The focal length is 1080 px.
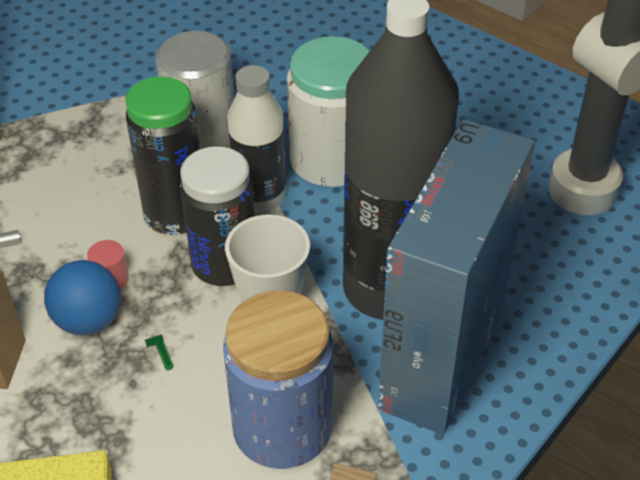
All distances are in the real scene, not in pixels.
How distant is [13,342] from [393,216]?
1.136 ft

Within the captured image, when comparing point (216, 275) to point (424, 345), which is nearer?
point (424, 345)

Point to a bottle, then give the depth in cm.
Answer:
(259, 136), 100.0 cm

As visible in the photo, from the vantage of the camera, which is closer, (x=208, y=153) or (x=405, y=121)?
(x=405, y=121)

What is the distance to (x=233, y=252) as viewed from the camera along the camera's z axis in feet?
3.100

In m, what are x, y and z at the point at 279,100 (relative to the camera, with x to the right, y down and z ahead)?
(-0.044, -0.153, 1.190)

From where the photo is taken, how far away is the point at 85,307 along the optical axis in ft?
3.043

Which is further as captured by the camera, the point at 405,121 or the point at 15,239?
the point at 15,239

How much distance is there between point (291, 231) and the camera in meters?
0.953

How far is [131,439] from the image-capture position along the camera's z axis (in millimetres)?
899

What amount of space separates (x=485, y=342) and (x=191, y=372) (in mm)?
259

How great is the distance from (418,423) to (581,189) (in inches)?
11.82

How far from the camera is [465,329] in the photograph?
2.691 ft

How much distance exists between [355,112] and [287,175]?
0.961ft

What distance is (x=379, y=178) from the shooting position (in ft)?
2.803

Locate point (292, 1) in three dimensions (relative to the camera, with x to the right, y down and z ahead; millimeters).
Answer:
(-33, -289, 1315)

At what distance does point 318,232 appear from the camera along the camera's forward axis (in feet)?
3.466

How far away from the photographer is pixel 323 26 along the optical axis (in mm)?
1281
